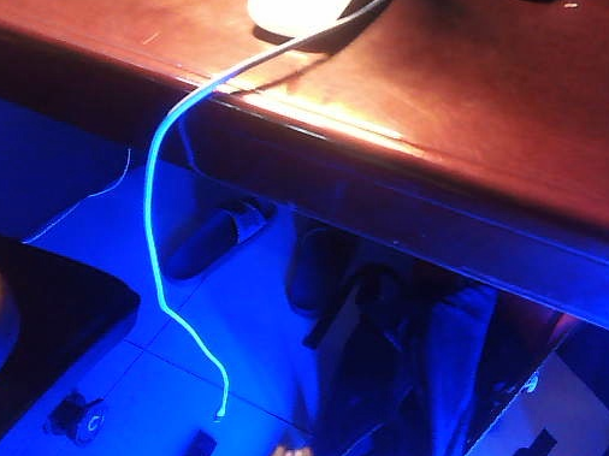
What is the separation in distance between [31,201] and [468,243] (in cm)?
111.9

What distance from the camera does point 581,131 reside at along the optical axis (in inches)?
10.20

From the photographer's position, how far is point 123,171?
1.357 m

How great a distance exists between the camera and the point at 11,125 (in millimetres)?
1057

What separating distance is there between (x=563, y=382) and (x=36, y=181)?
1050 mm

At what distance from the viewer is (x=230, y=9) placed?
342mm

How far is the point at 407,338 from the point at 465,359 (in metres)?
0.078

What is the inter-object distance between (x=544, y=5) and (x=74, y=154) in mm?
1076

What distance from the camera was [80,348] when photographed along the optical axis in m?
0.470

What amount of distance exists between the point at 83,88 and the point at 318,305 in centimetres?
80.4

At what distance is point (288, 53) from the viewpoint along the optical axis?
12.16 inches

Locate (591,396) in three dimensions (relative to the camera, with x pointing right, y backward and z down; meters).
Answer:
(0.410, -0.752, 0.241)

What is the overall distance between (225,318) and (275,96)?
2.833 feet

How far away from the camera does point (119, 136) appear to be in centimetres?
34.2

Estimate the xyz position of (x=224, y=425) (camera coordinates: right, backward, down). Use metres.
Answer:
(-0.138, -0.955, 0.342)

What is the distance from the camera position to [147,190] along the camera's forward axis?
1.097 feet

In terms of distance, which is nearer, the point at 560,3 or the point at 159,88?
the point at 159,88

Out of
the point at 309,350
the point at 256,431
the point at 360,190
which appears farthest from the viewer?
the point at 309,350

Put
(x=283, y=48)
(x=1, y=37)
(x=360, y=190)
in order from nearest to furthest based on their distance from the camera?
1. (x=360, y=190)
2. (x=283, y=48)
3. (x=1, y=37)

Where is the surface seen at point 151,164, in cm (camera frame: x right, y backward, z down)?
(-8.6, -31.8, -3.6)

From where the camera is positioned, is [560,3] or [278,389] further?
[278,389]

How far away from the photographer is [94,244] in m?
1.225

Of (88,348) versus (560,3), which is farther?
(88,348)
